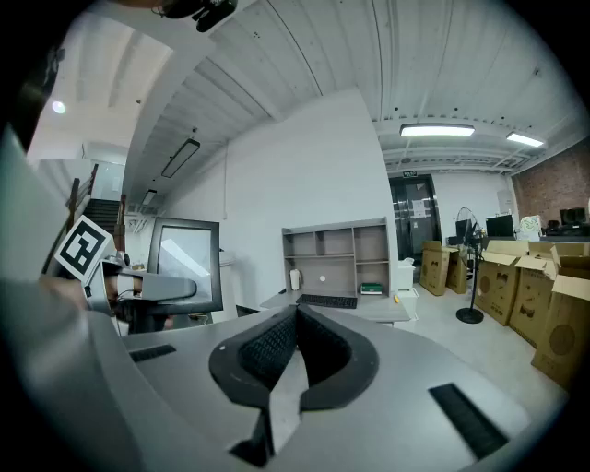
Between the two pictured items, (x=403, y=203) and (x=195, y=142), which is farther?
(x=403, y=203)

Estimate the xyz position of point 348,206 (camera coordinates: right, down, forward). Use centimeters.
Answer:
(44.9, -25.0, 114.1)

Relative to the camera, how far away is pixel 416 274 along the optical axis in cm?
295.6

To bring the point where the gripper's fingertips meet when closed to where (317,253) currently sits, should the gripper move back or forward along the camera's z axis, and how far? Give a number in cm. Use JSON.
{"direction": "forward", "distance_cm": 104.5}

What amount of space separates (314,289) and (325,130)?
1.596 metres

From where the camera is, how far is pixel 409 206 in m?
3.088

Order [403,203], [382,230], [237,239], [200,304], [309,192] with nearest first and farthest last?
[200,304]
[382,230]
[309,192]
[237,239]
[403,203]

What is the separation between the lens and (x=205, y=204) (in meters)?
2.072

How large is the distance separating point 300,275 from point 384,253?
0.779 metres

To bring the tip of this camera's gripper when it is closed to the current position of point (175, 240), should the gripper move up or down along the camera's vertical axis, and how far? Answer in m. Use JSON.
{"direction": "up", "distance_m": 0.046}

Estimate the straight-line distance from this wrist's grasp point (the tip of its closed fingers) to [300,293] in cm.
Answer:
120.3

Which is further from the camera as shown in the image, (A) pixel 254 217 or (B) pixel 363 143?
(A) pixel 254 217

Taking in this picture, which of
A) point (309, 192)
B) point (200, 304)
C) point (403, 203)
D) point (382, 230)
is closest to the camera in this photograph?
point (200, 304)

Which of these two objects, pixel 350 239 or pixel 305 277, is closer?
pixel 350 239

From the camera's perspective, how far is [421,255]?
9.654ft

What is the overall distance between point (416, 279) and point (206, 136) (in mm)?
5237

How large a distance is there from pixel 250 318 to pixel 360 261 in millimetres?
1099

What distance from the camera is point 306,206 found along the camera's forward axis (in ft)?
4.289

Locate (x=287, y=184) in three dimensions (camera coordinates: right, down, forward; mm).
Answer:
(-99, -535, 1398)

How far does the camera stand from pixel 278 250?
1.436 metres

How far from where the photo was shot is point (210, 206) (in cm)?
199.2

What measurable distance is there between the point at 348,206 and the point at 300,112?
130.5 cm

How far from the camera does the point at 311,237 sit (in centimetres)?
127.8

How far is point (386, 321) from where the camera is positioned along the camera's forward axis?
2.059 ft

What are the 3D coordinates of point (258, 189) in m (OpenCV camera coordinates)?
(-0.448, -0.550, 1.561)

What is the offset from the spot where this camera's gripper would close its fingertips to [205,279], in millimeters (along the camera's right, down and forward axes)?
(-147, 20, 97)

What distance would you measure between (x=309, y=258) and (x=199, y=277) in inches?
44.72
